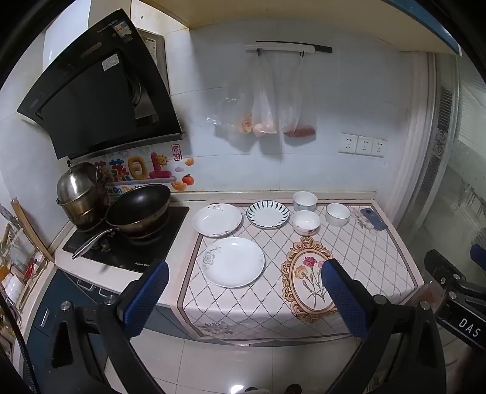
The straight-line distance between the blue-striped plate at (267, 214) and the black wok at (138, 209) is 600mm.
Seen from the camera, the blue phone lies at a depth of 722mm.
The span of the glazed white plate at (233, 261) from edge to edge is 227mm.
